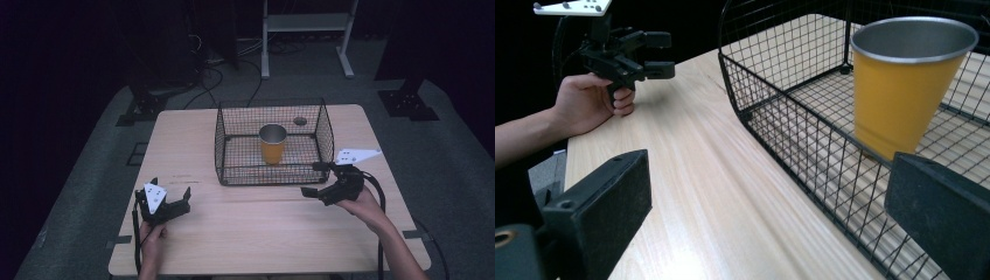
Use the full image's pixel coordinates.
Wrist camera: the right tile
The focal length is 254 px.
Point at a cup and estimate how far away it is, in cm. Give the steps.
Position in the image: (904, 88)
Edge pixels: (852, 49), (941, 100)
Size in the image = √((941 − 852)² + (100 − 49)²) = 103 px
True size ≈ 8.1 cm
Distance = focal length × true size ÷ size in the image = 254 × 8.1 ÷ 103 = 20.0 cm
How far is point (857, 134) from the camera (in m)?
0.26
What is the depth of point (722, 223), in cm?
24.5
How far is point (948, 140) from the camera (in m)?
0.27
